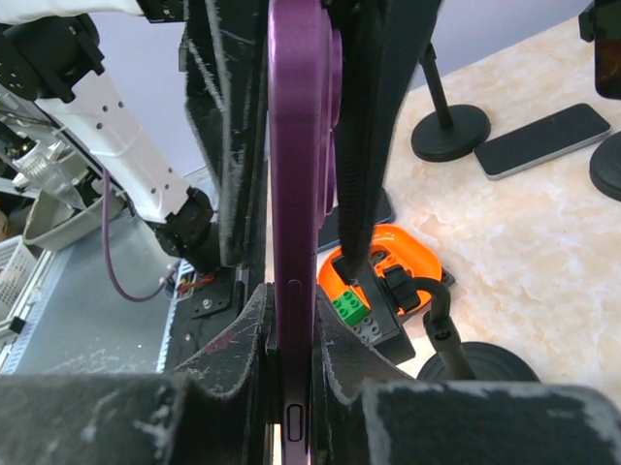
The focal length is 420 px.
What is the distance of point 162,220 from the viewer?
0.54m

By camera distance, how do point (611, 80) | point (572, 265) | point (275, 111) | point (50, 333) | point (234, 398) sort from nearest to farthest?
point (234, 398), point (275, 111), point (611, 80), point (572, 265), point (50, 333)

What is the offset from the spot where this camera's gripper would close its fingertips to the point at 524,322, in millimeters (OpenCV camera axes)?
(212, 65, 255)

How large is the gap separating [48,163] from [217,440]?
101.3 centimetres

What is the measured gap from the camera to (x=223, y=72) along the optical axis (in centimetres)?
10.2

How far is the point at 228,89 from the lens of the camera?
0.336ft

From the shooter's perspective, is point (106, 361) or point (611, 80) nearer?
point (611, 80)

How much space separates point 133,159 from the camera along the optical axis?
1.593 feet

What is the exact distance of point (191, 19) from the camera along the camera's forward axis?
13.5cm

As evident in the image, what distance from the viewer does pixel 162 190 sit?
0.53m

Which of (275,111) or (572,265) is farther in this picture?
(572,265)

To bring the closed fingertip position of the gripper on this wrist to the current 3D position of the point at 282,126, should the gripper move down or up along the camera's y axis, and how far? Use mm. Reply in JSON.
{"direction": "up", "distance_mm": 39}

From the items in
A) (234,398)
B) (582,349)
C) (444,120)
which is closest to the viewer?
(234,398)

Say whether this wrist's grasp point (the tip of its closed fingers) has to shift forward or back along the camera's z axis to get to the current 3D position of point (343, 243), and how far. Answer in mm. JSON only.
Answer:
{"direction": "back", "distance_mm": 36}

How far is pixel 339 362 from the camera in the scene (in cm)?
7.9

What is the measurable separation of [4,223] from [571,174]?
11.213 feet

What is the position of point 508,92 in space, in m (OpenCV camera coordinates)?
(0.297, -0.210, 0.630)

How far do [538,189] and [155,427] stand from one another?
54.5cm

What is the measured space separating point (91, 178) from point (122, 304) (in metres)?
0.35

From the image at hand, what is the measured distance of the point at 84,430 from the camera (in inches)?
1.20

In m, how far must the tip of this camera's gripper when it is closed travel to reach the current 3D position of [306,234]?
0.07

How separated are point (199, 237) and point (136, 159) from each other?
15.7 cm

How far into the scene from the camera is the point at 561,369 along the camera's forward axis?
363 mm

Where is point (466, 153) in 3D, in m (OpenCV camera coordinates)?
(0.215, -0.109, 0.583)

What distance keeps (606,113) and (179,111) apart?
698 mm

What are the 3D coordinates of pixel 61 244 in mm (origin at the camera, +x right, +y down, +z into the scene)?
(-575, 28, 956)

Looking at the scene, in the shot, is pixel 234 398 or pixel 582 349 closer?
pixel 234 398
